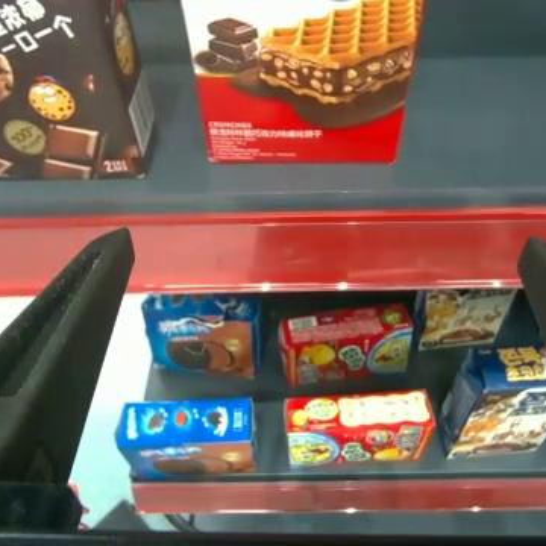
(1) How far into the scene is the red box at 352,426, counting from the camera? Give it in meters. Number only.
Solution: 0.480
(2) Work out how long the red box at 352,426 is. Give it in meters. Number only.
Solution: 0.143
